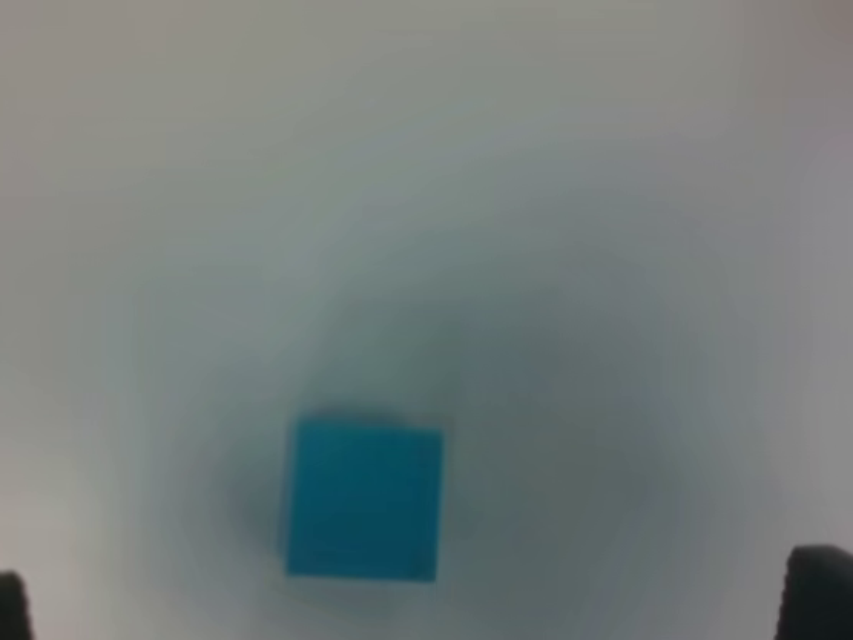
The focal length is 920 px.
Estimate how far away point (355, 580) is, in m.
0.265
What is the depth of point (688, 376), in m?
0.286
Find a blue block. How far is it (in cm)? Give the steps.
Location: (364, 494)
Endpoints: (359, 577), (368, 422)
Size in the image = √((368 − 359)² + (577 − 422)²) = 155 px
Actual size ≈ 3.9 cm
Distance from the camera = focal length × actual size / size in the image = 920 × 3.9 / 155 = 23.1 cm
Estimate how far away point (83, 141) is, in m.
0.271
